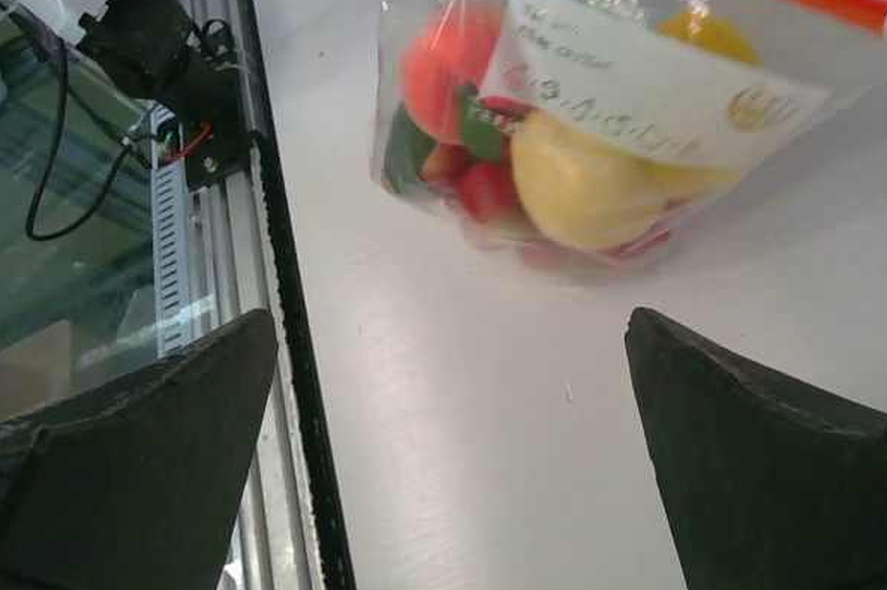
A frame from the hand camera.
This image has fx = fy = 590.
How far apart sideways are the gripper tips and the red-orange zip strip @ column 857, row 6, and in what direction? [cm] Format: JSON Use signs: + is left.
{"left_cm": -12.1}
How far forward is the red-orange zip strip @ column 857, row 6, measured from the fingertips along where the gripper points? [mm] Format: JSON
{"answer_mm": 82}
